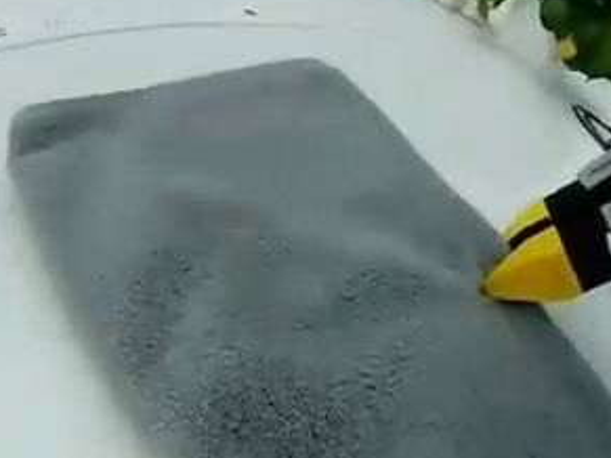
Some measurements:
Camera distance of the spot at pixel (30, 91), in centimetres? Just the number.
20.1
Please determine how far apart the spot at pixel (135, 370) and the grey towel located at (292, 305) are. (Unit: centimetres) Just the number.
5.3
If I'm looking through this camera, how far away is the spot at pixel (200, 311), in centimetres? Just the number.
13.0
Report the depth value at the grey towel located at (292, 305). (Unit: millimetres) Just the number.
141
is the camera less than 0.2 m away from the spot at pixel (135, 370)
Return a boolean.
true
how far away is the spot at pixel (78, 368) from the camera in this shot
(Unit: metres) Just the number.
0.121
